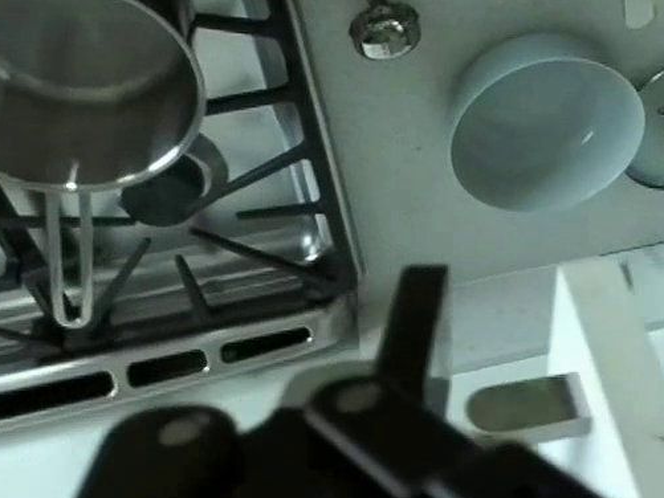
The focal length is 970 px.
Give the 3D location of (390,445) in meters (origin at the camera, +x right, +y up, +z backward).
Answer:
(0.007, -0.022, -0.109)

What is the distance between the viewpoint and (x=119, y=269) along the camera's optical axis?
947 mm

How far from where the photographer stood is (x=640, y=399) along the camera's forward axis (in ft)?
0.828

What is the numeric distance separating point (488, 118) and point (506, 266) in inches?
8.72

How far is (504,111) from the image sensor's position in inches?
34.13

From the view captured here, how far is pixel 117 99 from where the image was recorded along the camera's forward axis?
0.762 metres

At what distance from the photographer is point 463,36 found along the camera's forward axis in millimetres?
816

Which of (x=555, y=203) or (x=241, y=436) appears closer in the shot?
(x=241, y=436)

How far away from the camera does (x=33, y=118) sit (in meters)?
0.739

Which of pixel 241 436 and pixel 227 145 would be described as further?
pixel 227 145

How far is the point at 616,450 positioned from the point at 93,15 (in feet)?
1.879

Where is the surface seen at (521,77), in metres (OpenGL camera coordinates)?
(0.166, 0.152, -0.838)

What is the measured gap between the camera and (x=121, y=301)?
0.998 metres

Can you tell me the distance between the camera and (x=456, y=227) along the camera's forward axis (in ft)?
3.223

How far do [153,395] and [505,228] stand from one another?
1.266 feet

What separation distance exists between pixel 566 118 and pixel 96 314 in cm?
47.7

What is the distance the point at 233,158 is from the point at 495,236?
11.02 inches

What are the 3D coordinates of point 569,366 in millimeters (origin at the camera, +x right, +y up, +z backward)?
(71, -35, -285)

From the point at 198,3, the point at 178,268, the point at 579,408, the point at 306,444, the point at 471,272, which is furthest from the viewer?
the point at 471,272

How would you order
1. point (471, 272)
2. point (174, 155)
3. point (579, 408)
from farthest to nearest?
point (471, 272), point (174, 155), point (579, 408)

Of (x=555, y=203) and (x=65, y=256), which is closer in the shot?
(x=555, y=203)

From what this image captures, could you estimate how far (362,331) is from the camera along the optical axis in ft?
3.383

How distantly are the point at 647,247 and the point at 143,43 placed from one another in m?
0.583
